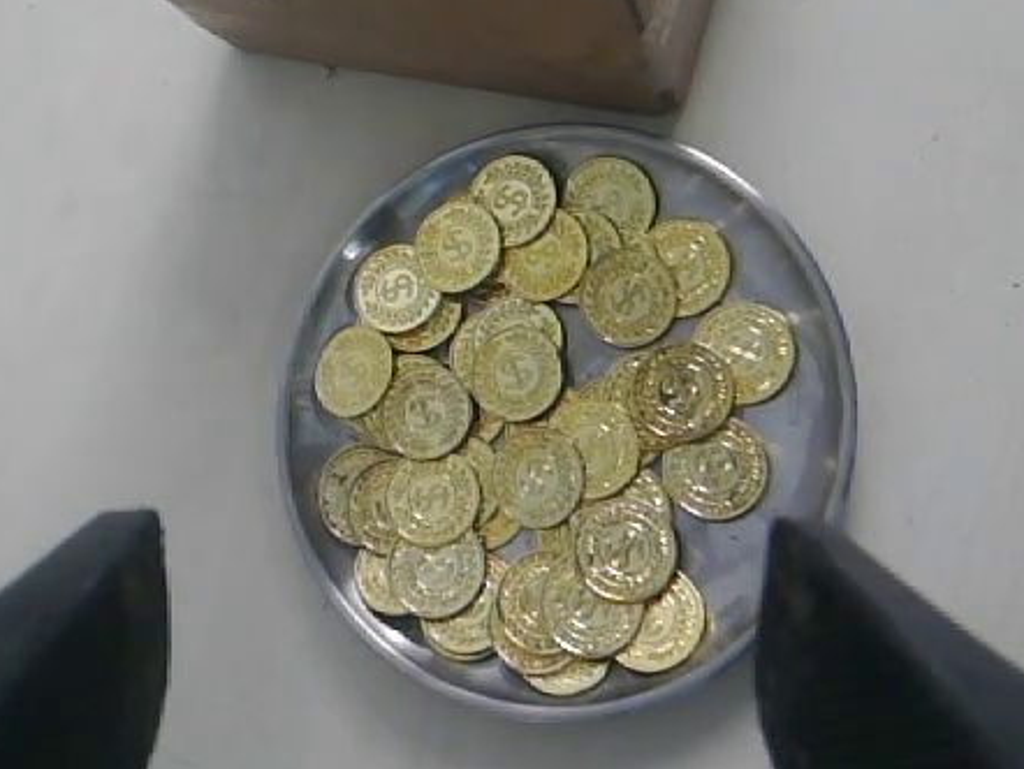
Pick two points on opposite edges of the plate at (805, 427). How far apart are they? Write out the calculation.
Actual span ≈ 20.0 cm
Edge pixels: (384, 657), (743, 179)
Apparent span = √((743 − 384)² + (657 − 179)²) = 598 px
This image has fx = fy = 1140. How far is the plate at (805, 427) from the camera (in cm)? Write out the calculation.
Depth = focal length × actual span ÷ apparent span = 1140 × 20.0 ÷ 598 = 38.1 cm
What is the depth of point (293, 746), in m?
0.404
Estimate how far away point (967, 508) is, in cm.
35.0
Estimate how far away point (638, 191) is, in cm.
40.0
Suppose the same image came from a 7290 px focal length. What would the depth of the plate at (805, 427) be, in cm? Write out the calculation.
Depth = focal length × actual span ÷ apparent span = 7290 × 20.0 ÷ 598 = 243.8 cm
